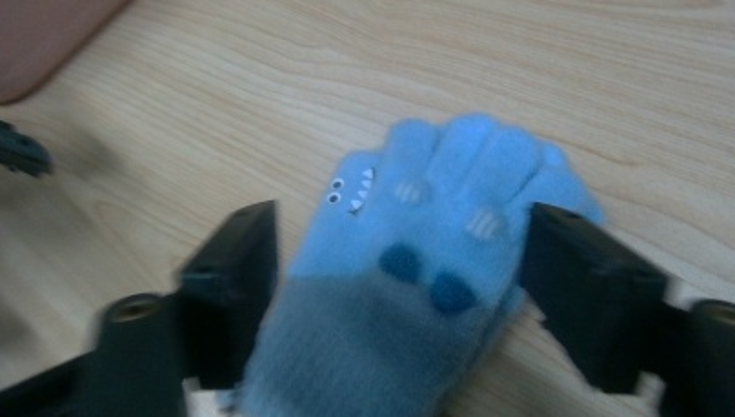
**What's the depth of the spot at [635, 184] in this frame?
1: 8 centimetres 2: 15 centimetres**
2: 15 centimetres

**Distance to the spot at [71, 241] exceeds distance to the glove at pixel [432, 248] by how much?
1: 6 centimetres 2: 4 centimetres**
1: 6 centimetres

**distance camera the spot at [559, 30]
1: 19 centimetres 2: 36 centimetres 3: 10 centimetres 4: 69 centimetres**
1: 19 centimetres

**Is the spot at [714, 61] further back in the scene than the spot at [559, 264]?
1: No 2: Yes**
2: Yes

**Which one is deeper in the image, the spot at [594, 319] or the spot at [188, 137]?
1: the spot at [594, 319] 2: the spot at [188, 137]**
2: the spot at [188, 137]

**The spot at [559, 264] is how far from the spot at [559, 30]?
1: 15 centimetres 2: 7 centimetres 3: 33 centimetres**
1: 15 centimetres

